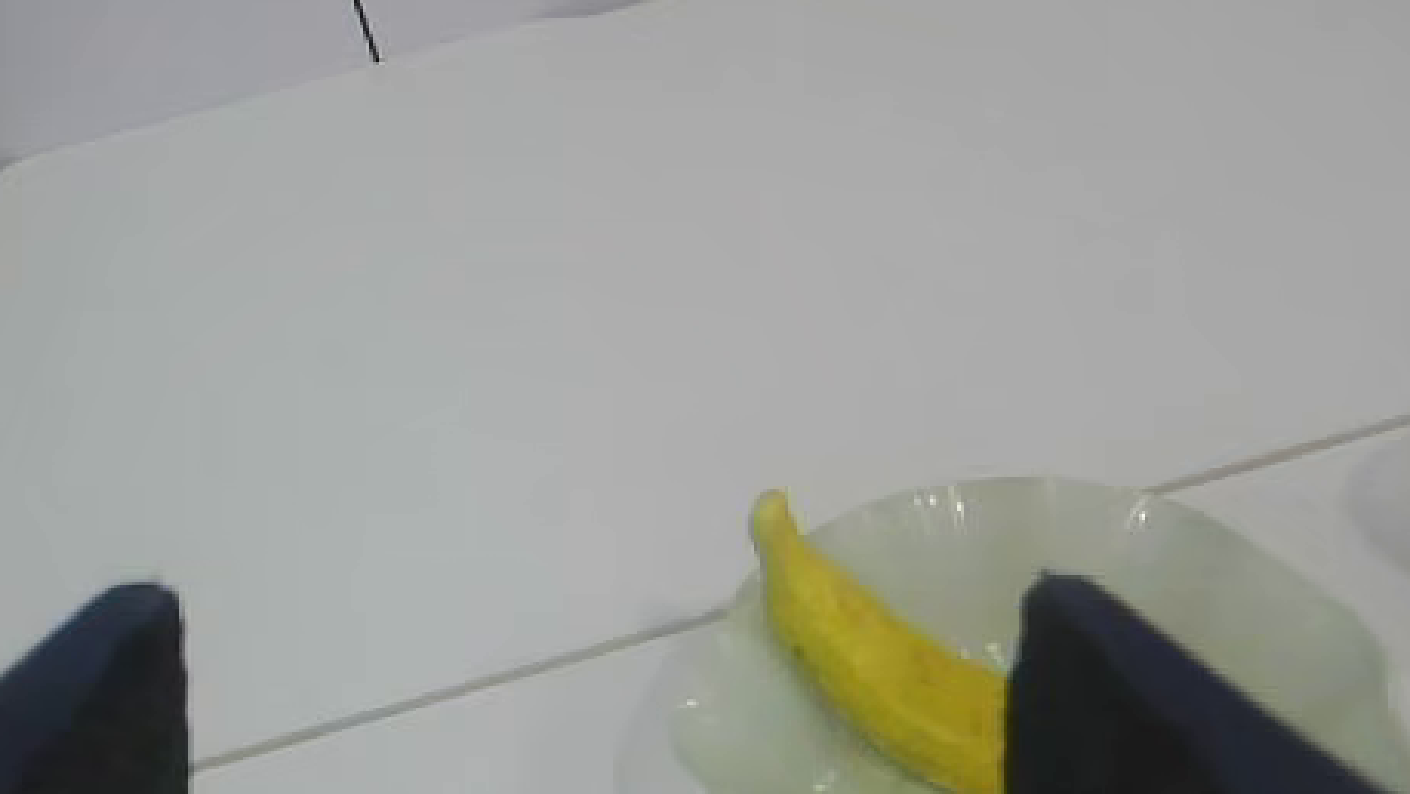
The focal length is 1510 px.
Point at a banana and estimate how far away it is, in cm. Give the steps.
Position in the image: (888, 663)
Endpoints: (835, 709), (905, 623)
Apparent size = sqrt((905 - 835)^2 + (709 - 623)^2) = 111 px
Real size: about 3.8 cm
Depth = focal length * real size / apparent size = 1510 * 3.8 / 111 = 51.7 cm
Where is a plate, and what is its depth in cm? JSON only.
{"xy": [1180, 558], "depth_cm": 52.4}
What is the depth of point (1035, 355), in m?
0.695
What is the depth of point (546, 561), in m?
0.655
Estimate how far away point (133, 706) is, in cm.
10.6
